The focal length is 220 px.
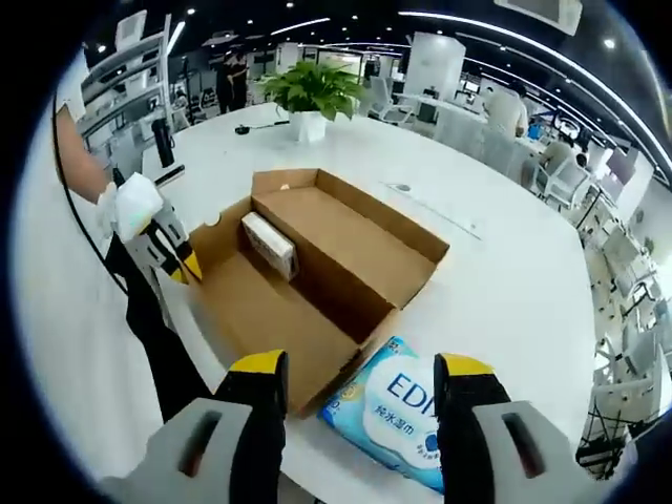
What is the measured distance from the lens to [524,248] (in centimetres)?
46.1

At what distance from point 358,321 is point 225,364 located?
7.82 inches

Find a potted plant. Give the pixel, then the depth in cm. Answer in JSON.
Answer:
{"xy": [315, 89], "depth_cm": 58.5}

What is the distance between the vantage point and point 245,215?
342mm

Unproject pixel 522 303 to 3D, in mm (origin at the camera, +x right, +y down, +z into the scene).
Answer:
(345, 92, 344)

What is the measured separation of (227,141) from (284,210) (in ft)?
2.563

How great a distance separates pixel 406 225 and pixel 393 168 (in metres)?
0.366

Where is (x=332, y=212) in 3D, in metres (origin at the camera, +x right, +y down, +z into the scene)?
(-0.031, -0.078, 0.375)

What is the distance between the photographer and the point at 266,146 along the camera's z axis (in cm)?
72.2

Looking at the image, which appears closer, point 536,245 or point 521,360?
point 521,360

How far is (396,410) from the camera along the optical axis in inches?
5.24

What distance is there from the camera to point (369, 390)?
14.6 centimetres

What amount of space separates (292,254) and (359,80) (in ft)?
2.360

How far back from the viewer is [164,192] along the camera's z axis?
0.505 meters

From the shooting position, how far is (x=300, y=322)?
29.8cm

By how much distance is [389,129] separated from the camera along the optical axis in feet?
3.187

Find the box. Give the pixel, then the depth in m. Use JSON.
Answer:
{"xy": [270, 244], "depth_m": 0.304}

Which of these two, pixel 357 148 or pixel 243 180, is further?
pixel 357 148

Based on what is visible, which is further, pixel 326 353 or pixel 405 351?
pixel 326 353
